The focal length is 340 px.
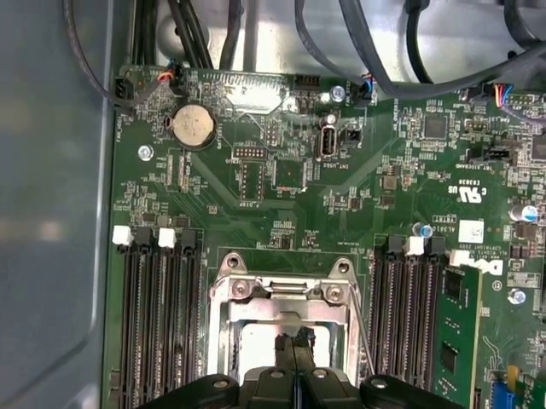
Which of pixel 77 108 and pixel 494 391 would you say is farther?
pixel 494 391

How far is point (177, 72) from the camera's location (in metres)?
0.155

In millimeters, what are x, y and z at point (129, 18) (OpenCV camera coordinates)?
(-78, -104, 182)

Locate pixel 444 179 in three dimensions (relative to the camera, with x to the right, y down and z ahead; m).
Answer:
(0.090, -0.016, 0.176)

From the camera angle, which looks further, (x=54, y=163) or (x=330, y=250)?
(x=330, y=250)

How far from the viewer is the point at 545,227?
0.583ft

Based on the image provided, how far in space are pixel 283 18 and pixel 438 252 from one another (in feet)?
0.486

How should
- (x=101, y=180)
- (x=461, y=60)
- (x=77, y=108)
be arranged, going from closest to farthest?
(x=77, y=108) < (x=101, y=180) < (x=461, y=60)

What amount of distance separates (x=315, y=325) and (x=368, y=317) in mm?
29

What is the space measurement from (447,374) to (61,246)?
0.182m

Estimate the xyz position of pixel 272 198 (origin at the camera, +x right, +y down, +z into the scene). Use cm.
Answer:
(0.0, -0.5, 17.3)

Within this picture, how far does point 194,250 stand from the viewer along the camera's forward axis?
0.522 ft

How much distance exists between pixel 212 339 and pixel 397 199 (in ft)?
0.390

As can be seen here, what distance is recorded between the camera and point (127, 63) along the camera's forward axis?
0.581 feet

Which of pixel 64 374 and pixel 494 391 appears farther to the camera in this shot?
pixel 494 391

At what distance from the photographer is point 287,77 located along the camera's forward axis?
6.79 inches

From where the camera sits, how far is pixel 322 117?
6.83 inches

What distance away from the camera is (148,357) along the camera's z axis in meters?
0.170

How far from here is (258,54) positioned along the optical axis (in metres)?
0.187

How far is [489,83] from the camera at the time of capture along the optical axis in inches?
6.41

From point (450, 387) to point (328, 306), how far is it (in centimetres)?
6.7

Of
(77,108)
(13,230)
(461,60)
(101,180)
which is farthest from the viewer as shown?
(461,60)
